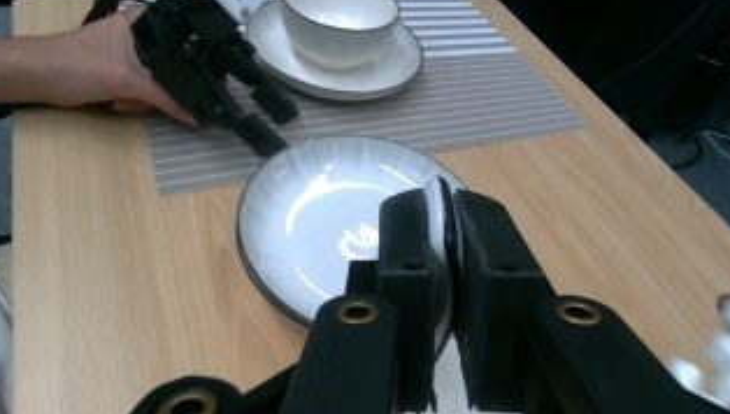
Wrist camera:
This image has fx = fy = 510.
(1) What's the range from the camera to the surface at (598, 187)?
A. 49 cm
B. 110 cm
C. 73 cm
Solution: A
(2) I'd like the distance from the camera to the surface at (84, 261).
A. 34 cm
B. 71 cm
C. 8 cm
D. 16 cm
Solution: A
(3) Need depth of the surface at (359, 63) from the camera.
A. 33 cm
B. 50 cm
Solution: B
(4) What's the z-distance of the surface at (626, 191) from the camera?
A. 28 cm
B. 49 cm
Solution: B
